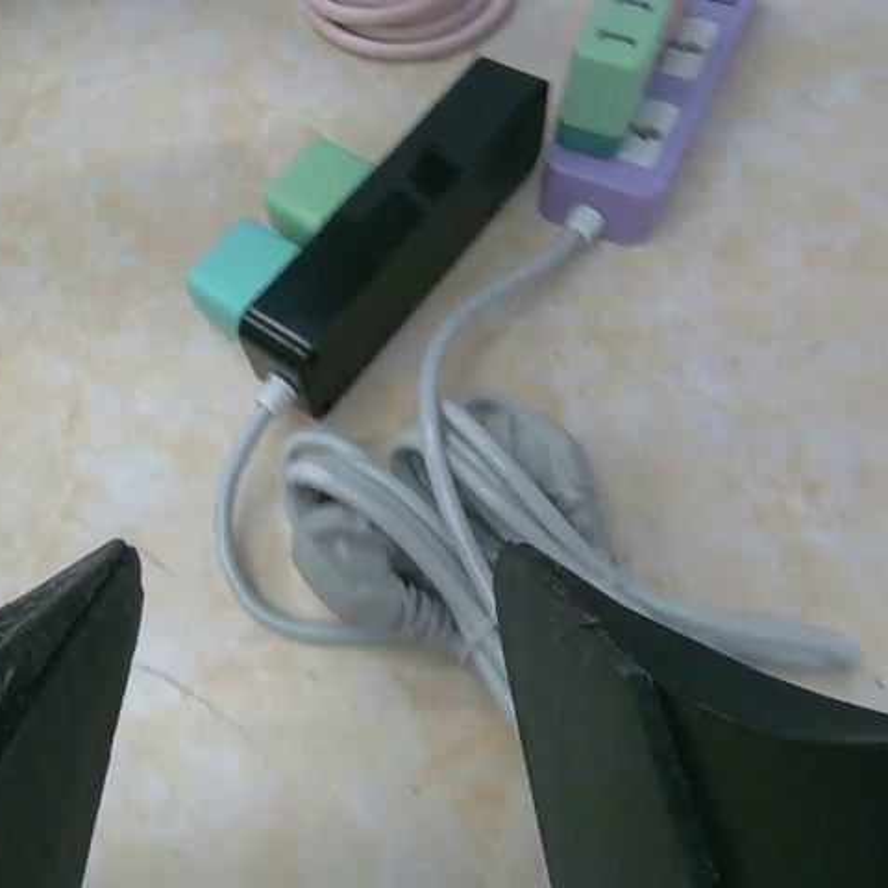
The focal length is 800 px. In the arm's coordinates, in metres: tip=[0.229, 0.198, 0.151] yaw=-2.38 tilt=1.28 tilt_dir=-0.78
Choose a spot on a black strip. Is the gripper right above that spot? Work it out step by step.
Black strip: at (398, 206)
Where the gripper would land: (371, 671)
Gap right in the image ≈ 0.015 m
Gap up in the image ≈ 0.158 m
Image right, in the arm's axes = (cos(yaw), sin(yaw)) = (cos(-2.38), sin(-2.38)) = (-0.724, -0.690)
Image up, in the arm's axes = (-sin(yaw), cos(yaw)) = (0.690, -0.724)
Move = gap right × image right + gap up × image up = 0.015 × (-0.724, -0.690) + 0.158 × (0.690, -0.724) = (0.098, -0.125) m
Target = tip + move = (0.229, 0.198) + (0.098, -0.125) = (0.327, 0.073) m
Length of the move = √(0.098² + (-0.125)²) = 0.159 m
Lined up (within 0.02 m)? 0.159 ≥ 0.02, so no
